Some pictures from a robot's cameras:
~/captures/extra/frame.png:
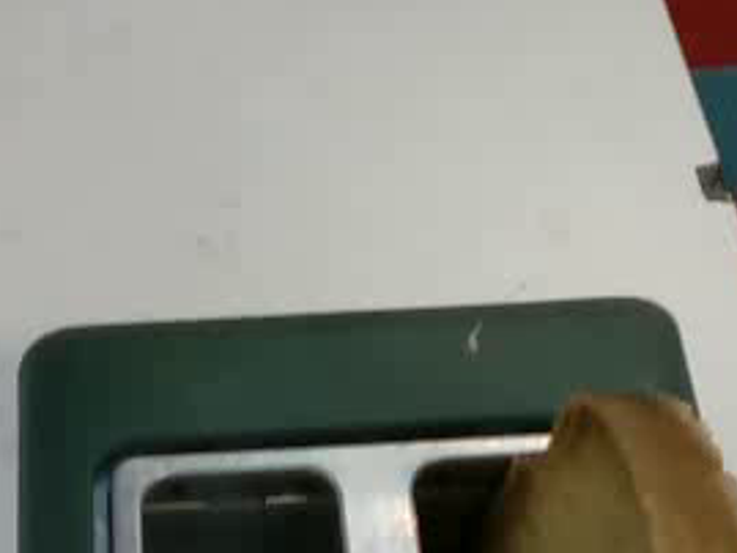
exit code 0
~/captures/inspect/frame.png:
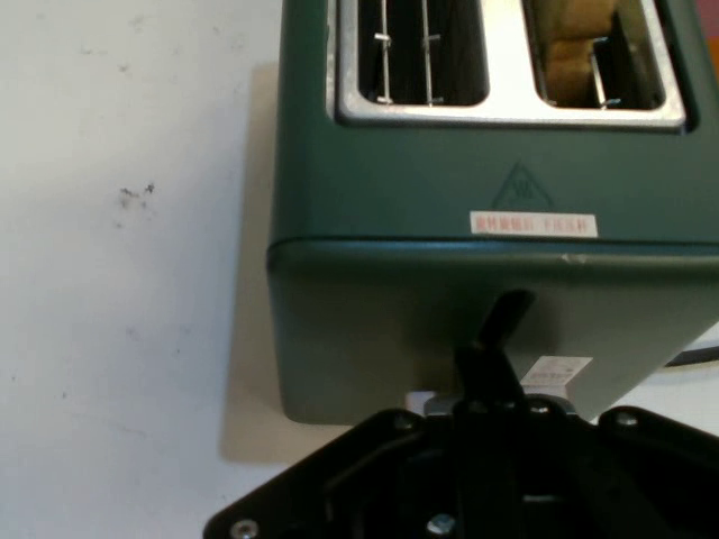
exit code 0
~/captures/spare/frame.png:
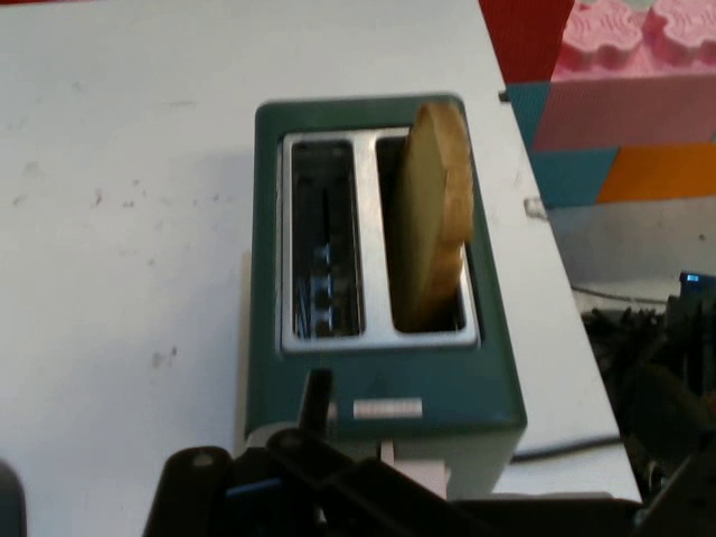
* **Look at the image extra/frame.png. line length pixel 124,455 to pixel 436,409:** 6 cm
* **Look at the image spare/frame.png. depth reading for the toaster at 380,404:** 30 cm
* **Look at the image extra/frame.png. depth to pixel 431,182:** 55 cm
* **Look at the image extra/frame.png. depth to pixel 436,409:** 30 cm
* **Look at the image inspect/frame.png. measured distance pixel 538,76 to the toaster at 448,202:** 5 cm
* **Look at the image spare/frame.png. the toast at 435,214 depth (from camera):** 32 cm
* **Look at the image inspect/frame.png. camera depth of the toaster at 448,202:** 17 cm
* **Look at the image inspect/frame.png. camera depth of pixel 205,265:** 33 cm
